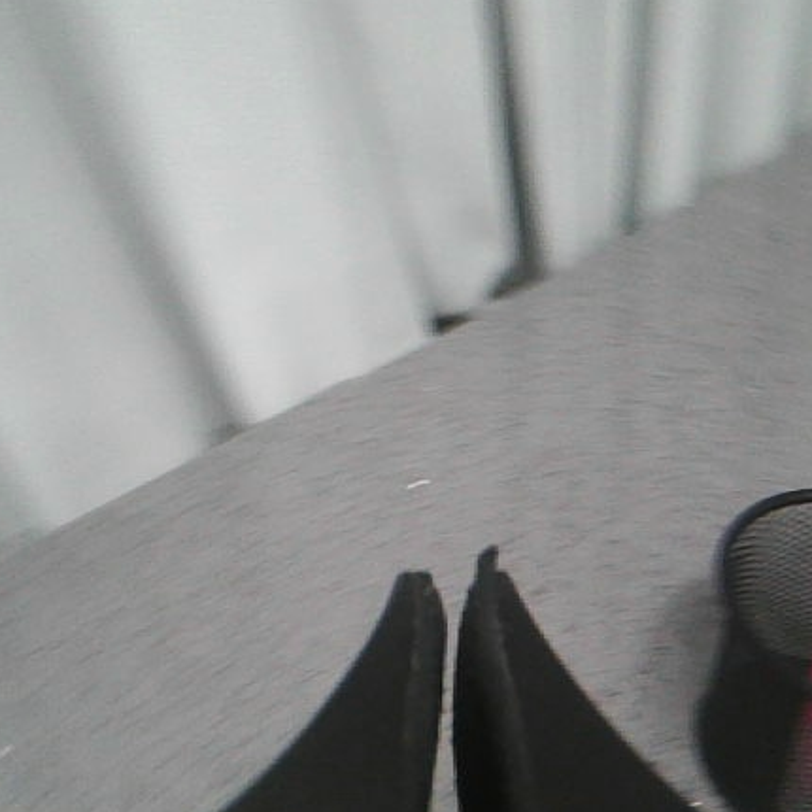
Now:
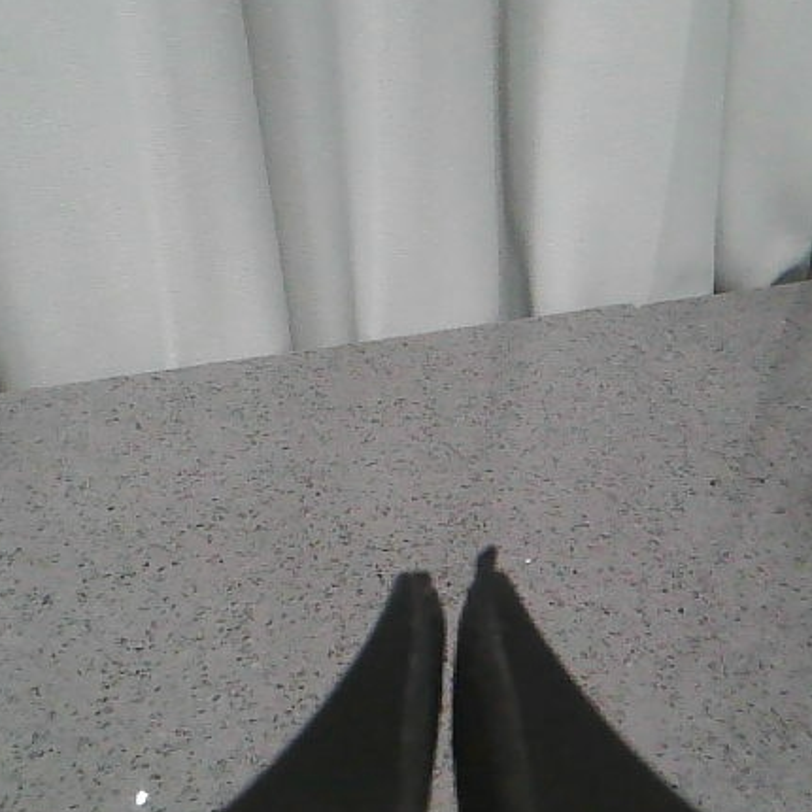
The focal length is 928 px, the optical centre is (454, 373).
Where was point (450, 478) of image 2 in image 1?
[198, 723]
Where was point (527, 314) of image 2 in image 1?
[233, 430]
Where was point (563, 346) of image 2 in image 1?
[288, 466]
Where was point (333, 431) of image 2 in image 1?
[33, 705]
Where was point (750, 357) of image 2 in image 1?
[489, 415]
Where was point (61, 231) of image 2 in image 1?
out of view
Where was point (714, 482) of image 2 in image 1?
hidden
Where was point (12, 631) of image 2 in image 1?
out of view
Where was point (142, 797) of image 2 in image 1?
out of view
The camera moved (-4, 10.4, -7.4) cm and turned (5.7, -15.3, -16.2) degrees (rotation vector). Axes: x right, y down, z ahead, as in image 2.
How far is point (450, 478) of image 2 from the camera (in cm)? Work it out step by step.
Same point in image 1: (198, 723)
Lens distortion: small
Without the rotation = (198, 723) rotated by (-5.7, 15.3, 16.2) degrees = (346, 760)
Disparity in y = 760 - 478 = 282 px
Pixels from centre = 760 - 373 = 387 px
Depth = (focal length * move down - pixels from centre * move ahead) / disparity = (928 * 10.4 - 387 * (-7.4)) / 282 = (9651.2 - (-2863.8)) / 282 = 12515 / 282 = 44.4 cm
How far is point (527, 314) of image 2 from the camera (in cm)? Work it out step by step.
Same point in image 1: (233, 430)
Lens distortion: small
Without the rotation = (233, 430) rotated by (-5.7, 15.3, 16.2) degrees = (461, 491)
Disparity in y = 491 - 314 = 177 px
Pixels from centre = 491 - 373 = 118 px
Depth = (focal length * move down - pixels from centre * move ahead) / disparity = (928 * 10.4 - 118 * (-7.4)) / 177 = (9651.2 - (-873.2)) / 177 = 10524.4 / 177 = 59.5 cm
